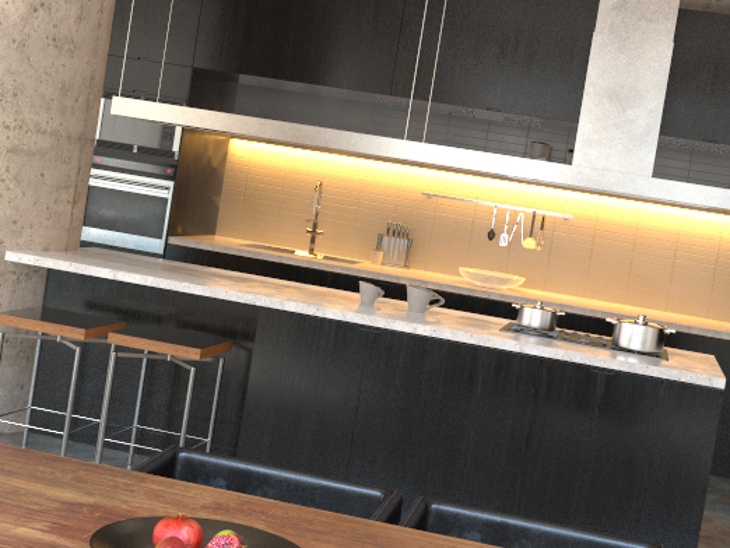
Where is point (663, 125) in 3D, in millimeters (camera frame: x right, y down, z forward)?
(1983, -989, 8134)

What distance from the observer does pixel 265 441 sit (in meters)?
5.94

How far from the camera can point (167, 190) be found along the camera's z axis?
8909mm

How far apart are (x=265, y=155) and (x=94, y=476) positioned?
6.89 m

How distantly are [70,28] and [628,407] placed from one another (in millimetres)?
3360

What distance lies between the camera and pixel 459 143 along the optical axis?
9.46 metres

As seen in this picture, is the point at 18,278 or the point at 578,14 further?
the point at 578,14

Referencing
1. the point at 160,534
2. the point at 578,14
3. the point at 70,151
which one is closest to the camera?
the point at 160,534

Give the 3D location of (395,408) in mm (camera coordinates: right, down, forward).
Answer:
(142, 627, 5792)

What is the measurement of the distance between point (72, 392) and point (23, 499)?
3.05 metres

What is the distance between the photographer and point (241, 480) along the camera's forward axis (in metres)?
3.52

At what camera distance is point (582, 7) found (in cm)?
822

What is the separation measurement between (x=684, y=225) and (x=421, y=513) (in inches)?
247

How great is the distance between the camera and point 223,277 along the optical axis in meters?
6.55

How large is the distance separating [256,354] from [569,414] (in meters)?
1.50

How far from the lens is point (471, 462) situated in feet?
18.8

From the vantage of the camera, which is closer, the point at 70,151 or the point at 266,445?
the point at 266,445

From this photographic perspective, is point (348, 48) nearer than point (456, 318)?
No

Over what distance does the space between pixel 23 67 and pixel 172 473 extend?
333 centimetres

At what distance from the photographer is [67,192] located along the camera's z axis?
6551mm

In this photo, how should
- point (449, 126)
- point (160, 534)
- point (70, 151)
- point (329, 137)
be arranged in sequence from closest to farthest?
point (160, 534)
point (329, 137)
point (70, 151)
point (449, 126)

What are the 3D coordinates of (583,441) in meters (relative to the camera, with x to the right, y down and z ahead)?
(0.99, 0.76, 5.60)

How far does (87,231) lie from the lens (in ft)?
29.7
